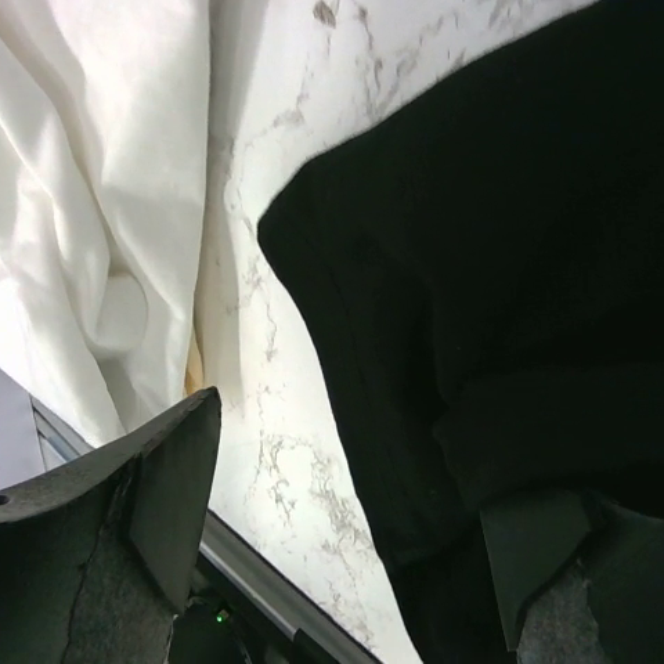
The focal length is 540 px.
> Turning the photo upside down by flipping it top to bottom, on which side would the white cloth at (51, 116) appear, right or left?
Left.
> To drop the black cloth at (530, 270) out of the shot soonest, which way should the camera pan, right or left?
Left.
